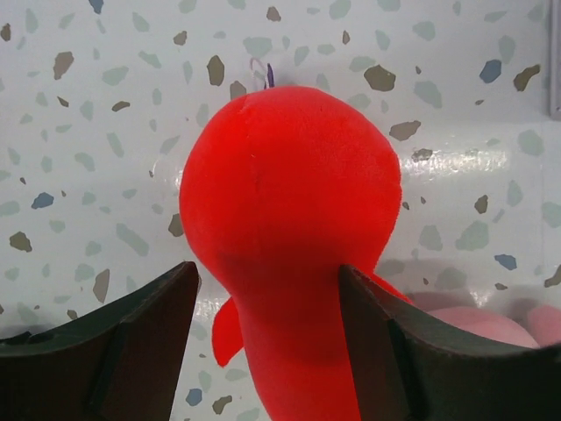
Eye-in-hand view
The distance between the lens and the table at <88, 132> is 10 inches.
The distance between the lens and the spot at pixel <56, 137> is 10 inches.
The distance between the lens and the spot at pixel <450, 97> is 9 inches.
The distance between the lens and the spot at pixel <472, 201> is 9 inches.
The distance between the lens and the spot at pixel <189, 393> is 10 inches.
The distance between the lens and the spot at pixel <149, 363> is 4 inches.
